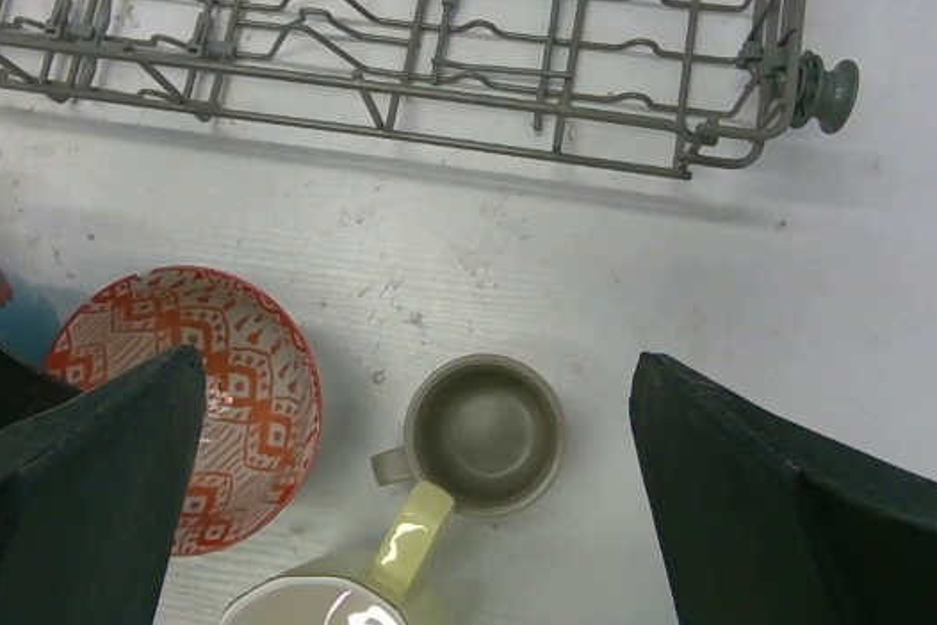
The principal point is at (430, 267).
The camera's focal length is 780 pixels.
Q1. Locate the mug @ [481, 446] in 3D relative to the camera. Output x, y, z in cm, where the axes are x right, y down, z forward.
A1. [2.3, 8.2, 35.6]

